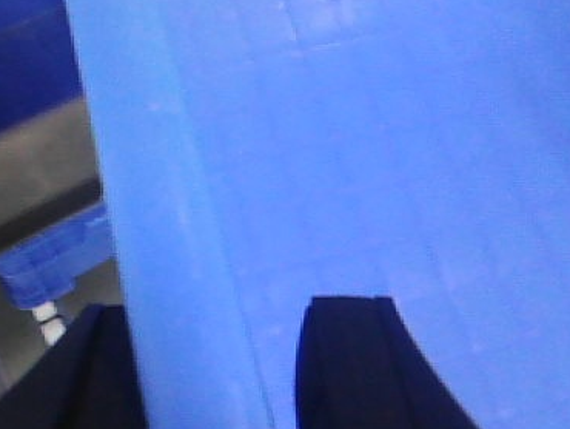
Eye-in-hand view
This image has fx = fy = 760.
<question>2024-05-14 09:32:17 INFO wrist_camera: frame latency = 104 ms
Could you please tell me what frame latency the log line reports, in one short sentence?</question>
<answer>The reported frame latency is 104 ms.</answer>
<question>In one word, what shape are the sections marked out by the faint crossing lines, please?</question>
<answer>Rectangular</answer>
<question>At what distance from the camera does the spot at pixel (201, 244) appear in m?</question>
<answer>0.112 m</answer>
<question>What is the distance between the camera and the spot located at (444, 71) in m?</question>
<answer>0.297 m</answer>
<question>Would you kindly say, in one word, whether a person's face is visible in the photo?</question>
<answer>No</answer>
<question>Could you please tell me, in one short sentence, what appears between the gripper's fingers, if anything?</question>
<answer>A large blue object appears between the gripper's fingers.</answer>
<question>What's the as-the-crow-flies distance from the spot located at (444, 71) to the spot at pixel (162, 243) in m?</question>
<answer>0.209 m</answer>
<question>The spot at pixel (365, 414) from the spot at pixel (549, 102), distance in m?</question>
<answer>0.248 m</answer>
